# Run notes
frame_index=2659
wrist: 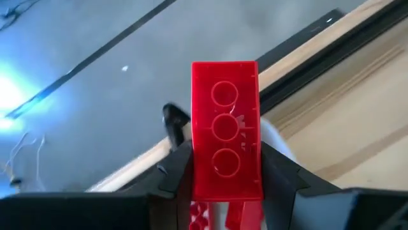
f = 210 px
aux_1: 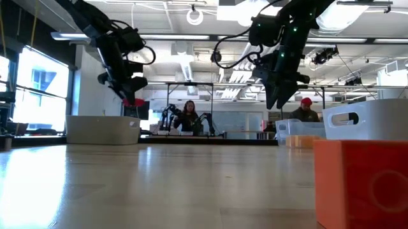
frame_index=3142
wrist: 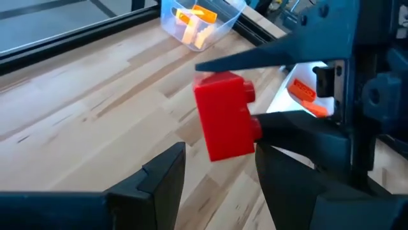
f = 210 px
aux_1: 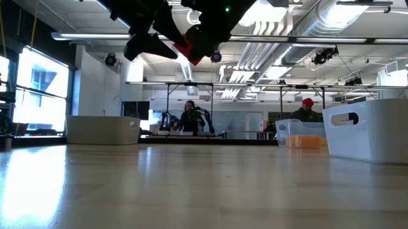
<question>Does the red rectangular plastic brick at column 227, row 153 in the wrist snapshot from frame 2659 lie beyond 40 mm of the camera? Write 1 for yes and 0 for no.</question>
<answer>1</answer>
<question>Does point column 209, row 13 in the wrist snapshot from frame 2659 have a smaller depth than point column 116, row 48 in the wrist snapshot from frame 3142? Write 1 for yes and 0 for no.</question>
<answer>0</answer>
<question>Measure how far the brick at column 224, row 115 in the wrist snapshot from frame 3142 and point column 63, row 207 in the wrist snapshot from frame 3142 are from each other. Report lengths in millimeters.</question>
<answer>about 76 mm</answer>
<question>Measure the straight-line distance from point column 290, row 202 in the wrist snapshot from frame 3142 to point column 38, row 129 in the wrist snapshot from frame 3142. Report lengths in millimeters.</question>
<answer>about 330 mm</answer>
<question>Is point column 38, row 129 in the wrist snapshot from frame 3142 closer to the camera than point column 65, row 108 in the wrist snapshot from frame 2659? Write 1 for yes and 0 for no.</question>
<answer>1</answer>
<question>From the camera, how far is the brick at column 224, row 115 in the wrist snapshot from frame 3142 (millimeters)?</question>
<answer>about 100 mm</answer>
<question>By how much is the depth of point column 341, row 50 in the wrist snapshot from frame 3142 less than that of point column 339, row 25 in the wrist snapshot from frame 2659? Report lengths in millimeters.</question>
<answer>125 mm</answer>
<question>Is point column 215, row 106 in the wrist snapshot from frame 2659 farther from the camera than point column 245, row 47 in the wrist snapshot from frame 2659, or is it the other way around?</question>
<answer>point column 245, row 47 in the wrist snapshot from frame 2659</answer>
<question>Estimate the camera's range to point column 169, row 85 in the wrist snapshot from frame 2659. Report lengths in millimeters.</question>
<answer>about 1352 mm</answer>
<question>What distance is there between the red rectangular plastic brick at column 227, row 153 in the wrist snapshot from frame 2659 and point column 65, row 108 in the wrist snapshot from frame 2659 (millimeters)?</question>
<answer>about 1827 mm</answer>
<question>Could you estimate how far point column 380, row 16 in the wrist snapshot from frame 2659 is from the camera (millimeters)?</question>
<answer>about 224 mm</answer>
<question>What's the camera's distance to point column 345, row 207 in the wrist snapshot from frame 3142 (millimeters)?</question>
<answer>about 50 mm</answer>
